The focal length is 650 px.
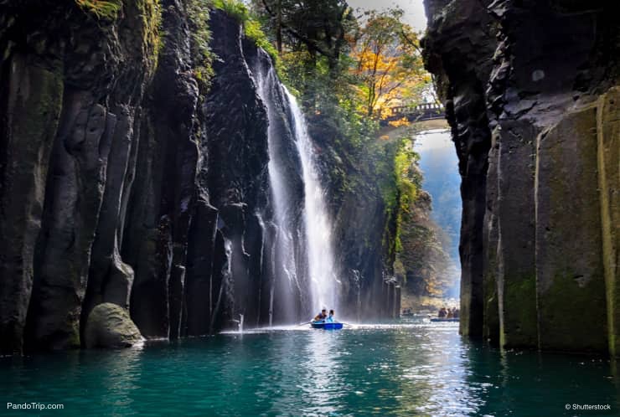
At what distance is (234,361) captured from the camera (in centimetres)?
1322

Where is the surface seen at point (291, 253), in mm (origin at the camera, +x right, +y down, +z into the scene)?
(-895, 2228, 32406)

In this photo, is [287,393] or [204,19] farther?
[204,19]

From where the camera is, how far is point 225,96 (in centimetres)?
2572

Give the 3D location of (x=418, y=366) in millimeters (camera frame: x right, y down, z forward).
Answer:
(2077, 3023, 12477)

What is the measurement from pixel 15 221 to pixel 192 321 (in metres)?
9.45

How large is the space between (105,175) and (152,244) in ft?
11.3

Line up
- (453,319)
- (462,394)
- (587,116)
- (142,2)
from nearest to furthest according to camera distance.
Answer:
1. (462,394)
2. (587,116)
3. (142,2)
4. (453,319)

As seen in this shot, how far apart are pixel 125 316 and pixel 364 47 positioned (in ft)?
116

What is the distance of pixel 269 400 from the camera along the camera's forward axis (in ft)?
27.2

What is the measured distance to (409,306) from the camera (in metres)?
66.9

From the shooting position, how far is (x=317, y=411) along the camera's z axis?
753 cm

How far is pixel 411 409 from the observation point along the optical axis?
757 cm

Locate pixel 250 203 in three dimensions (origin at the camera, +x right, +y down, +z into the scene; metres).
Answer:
(-2.49, -0.19, 27.50)

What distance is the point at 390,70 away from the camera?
48344mm

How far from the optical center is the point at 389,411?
749cm

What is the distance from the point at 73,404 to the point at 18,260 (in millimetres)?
6531

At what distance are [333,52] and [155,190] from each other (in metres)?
26.4

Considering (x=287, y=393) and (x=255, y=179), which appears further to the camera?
(x=255, y=179)

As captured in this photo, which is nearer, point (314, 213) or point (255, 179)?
point (255, 179)

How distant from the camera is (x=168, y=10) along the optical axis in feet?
68.9

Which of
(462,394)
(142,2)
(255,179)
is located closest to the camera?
(462,394)

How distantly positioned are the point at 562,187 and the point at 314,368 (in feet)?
20.2
